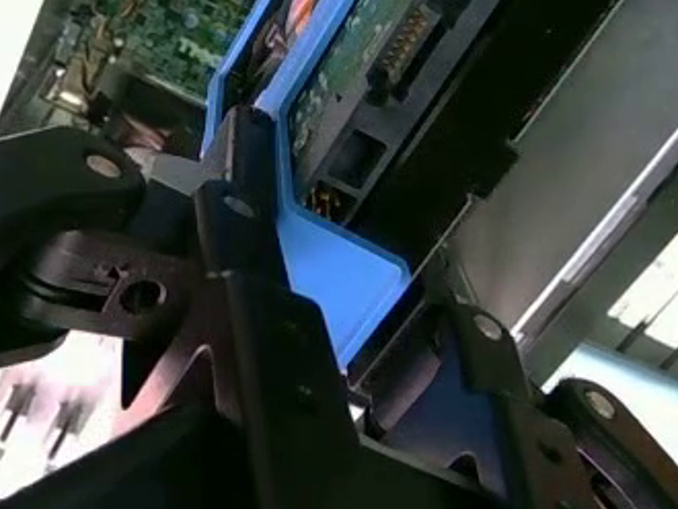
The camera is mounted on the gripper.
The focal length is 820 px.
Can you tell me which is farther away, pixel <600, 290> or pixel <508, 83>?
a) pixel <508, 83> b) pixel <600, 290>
b)
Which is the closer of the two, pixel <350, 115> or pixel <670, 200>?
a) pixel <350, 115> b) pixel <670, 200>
a)
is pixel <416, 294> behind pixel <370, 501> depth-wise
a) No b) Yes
b)
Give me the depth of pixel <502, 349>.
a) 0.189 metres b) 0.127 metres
b)
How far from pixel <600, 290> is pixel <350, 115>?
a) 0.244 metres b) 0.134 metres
a)
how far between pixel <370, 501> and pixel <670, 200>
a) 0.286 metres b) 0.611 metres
a)
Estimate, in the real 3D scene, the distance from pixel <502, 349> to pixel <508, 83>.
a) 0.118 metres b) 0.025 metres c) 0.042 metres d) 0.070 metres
c)
